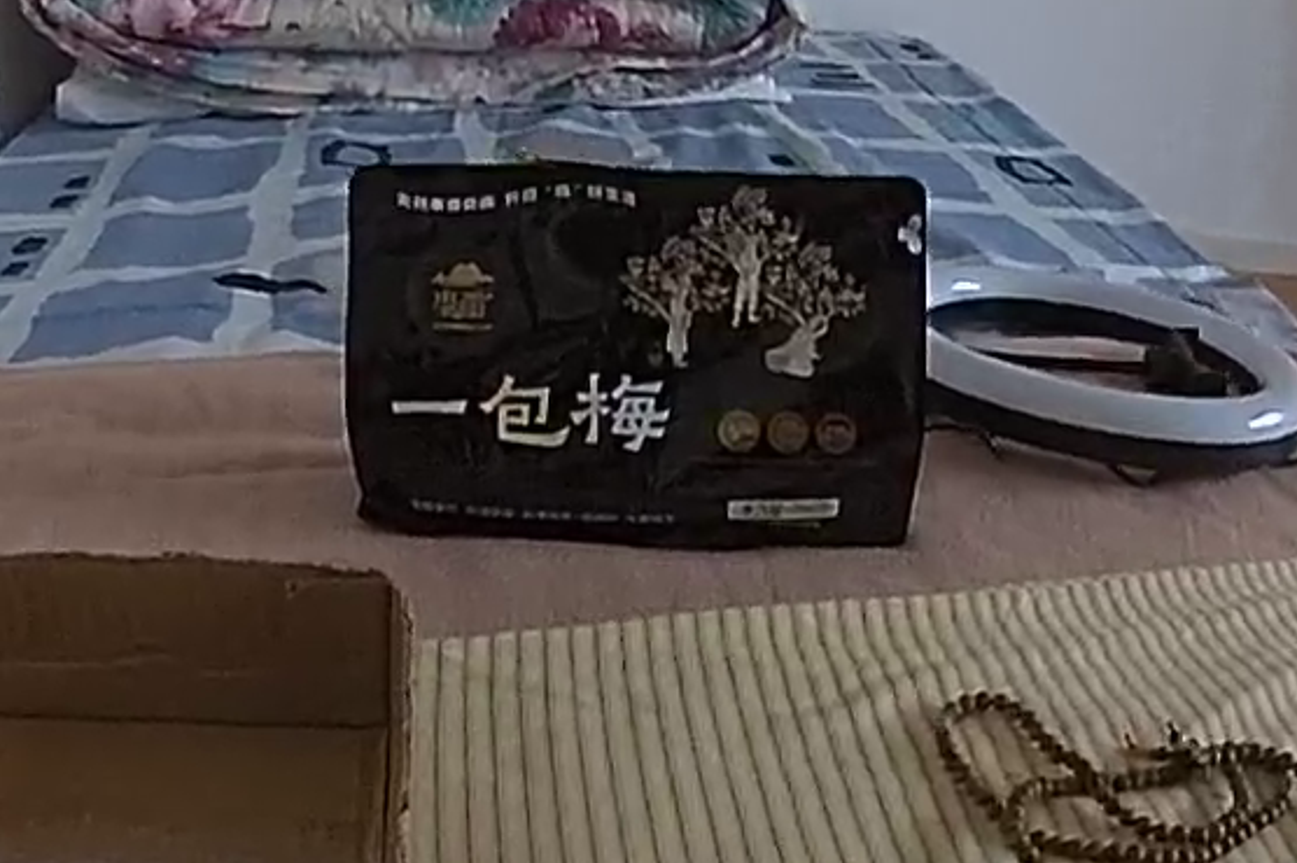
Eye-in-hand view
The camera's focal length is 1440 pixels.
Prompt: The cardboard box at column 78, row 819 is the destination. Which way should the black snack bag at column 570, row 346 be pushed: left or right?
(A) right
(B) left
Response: (B)

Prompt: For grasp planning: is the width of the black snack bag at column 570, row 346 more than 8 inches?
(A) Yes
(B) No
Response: (B)

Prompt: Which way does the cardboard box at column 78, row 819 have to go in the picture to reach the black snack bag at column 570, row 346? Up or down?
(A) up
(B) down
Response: (A)

